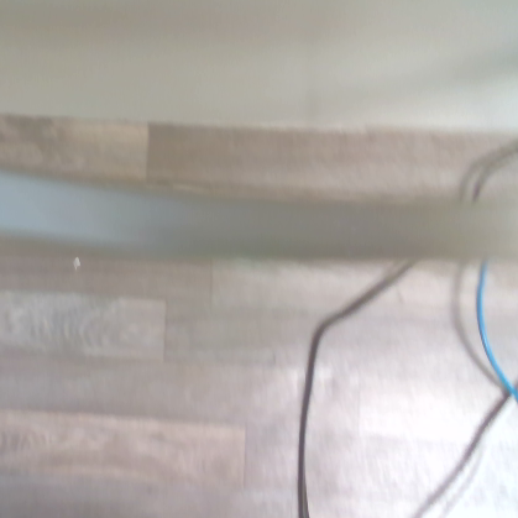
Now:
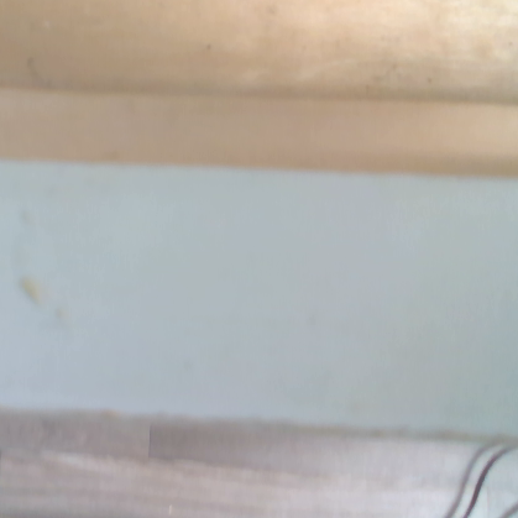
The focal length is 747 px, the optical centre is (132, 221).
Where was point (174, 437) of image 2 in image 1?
[172, 163]
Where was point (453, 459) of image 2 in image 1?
[447, 178]
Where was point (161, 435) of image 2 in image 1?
[158, 162]
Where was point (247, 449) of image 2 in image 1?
[244, 173]
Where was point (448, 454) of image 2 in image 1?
[443, 173]
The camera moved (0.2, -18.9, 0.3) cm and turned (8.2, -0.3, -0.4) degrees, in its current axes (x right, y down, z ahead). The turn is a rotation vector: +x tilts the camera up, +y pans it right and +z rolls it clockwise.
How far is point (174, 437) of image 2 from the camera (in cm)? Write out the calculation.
Same point in image 1: (172, 163)
Lens distortion: small
Without the rotation = (172, 163) rotated by (-8.2, 0.3, 0.4) degrees = (176, 270)
Disparity in y = 270 - 437 = -167 px
Pixels from centre = 270 - 221 = 49 px
Depth = (focal length * move down - pixels from centre * move ahead) / disparity = (747 * (-18.9) - 49 * 0.3) / (-167) = (-14118.3 - 14.7) / (-167) = -14133 / (-167) = 84.6 cm
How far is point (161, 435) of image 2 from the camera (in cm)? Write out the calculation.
Same point in image 1: (158, 162)
Lens distortion: small
Without the rotation = (158, 162) rotated by (-8.2, 0.3, 0.4) degrees = (162, 269)
Disparity in y = 269 - 435 = -166 px
Pixels from centre = 269 - 221 = 48 px
Depth = (focal length * move down - pixels from centre * move ahead) / disparity = (747 * (-18.9) - 48 * 0.3) / (-166) = (-14118.3 - 14.4) / (-166) = -14132.7 / (-166) = 85.1 cm
